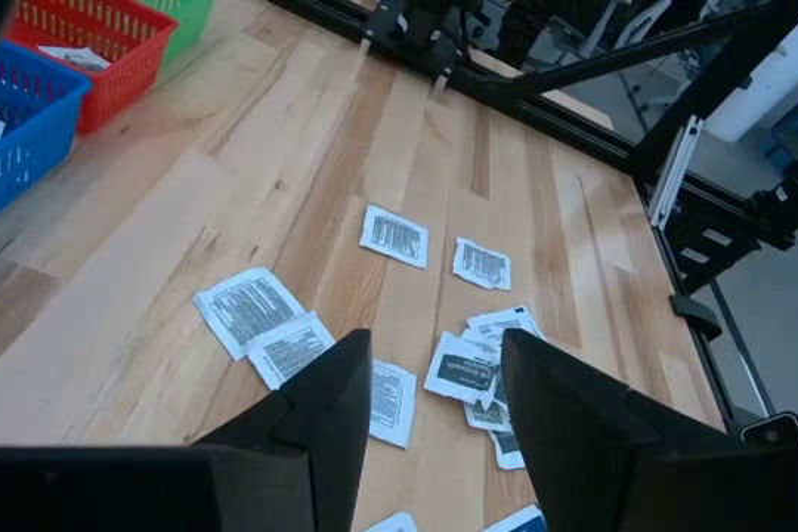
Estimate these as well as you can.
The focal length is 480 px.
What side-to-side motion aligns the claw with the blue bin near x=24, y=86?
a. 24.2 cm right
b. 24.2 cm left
b. 24.2 cm left
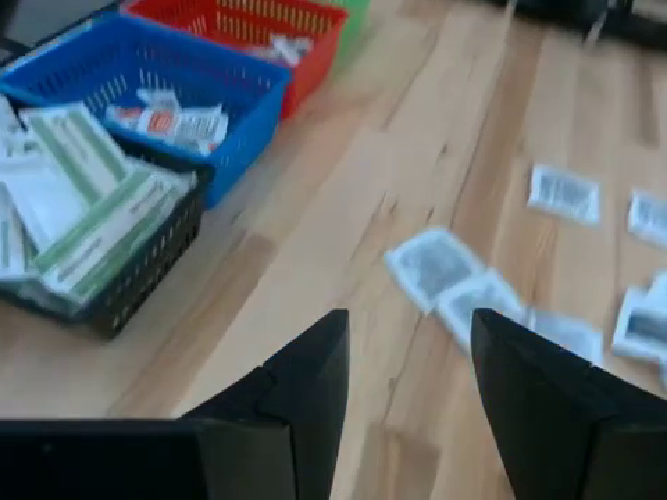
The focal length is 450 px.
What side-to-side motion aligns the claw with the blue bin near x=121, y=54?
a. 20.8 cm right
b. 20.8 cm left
b. 20.8 cm left
